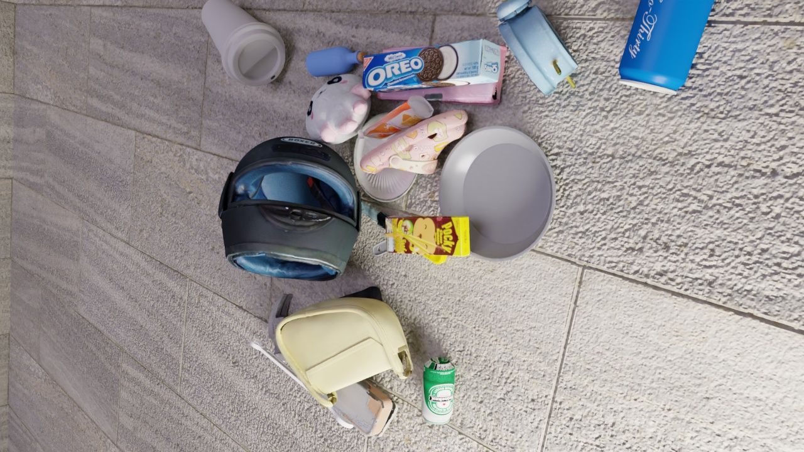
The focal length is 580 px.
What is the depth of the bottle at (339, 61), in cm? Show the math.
Opposite edges: (306, 65), (366, 53)
Physical size: about 11.4 cm
Apparent size = sqrt((366 - 306)^2 + (65 - 53)^2) = 61 px
Distance from the camera = focal length * physical size / apparent size = 580 * 11.4 / 61 = 108.4 cm
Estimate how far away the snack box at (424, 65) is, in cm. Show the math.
Opposite edges: (363, 71), (500, 60)
Physical size: about 21.3 cm
Apparent size = sqrt((500 - 363)^2 + (71 - 60)^2) = 137 px
Distance from the camera = focal length * physical size / apparent size = 580 * 21.3 / 137 = 90.2 cm
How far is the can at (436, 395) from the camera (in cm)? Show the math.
Opposite edges: (439, 357), (436, 424)
Physical size: about 11.2 cm
Apparent size = sqrt((439 - 436)^2 + (424 - 357)^2) = 67 px
Distance from the camera = focal length * physical size / apparent size = 580 * 11.2 / 67 = 97.0 cm
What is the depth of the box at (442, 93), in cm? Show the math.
Opposite edges: (379, 99), (508, 49)
Physical size: about 22.3 cm
Apparent size = sqrt((508 - 379)^2 + (99 - 49)^2) = 138 px
Distance from the camera = focal length * physical size / apparent size = 580 * 22.3 / 138 = 93.7 cm
